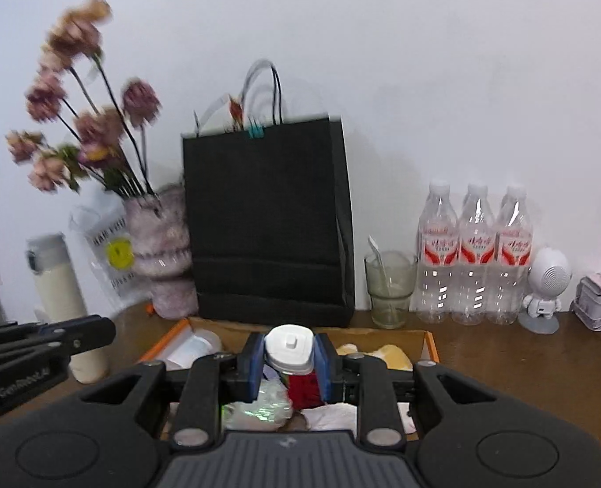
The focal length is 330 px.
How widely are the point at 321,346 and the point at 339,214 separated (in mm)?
328

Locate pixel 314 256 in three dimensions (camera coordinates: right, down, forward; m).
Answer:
(0.019, 0.017, 0.452)

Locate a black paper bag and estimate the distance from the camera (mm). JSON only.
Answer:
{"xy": [269, 227], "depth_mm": 466}

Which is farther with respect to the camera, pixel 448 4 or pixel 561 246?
pixel 561 246

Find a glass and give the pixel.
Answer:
(389,290)

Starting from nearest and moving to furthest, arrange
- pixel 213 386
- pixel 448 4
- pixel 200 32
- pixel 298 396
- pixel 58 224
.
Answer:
pixel 213 386 → pixel 298 396 → pixel 448 4 → pixel 200 32 → pixel 58 224

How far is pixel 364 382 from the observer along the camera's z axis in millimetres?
80

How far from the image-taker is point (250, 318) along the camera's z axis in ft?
1.693

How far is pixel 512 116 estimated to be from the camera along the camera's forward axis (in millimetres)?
404

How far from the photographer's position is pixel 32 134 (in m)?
0.449

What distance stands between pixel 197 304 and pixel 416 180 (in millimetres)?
450

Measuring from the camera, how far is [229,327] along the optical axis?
0.421 m

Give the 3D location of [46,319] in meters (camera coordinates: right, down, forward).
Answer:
(-0.984, 0.276, 0.964)

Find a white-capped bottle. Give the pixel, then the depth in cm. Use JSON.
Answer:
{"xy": [290, 347], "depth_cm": 14.0}

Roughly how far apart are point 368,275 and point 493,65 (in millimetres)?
400

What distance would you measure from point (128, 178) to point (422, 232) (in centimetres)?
47.3

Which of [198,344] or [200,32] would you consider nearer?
[198,344]

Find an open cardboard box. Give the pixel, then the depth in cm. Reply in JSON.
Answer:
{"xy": [428, 339], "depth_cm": 34.3}

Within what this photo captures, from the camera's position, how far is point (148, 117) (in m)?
0.416

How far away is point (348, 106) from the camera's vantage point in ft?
1.573

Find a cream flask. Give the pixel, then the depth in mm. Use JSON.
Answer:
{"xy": [63, 293], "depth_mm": 355}

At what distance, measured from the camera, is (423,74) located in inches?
16.87
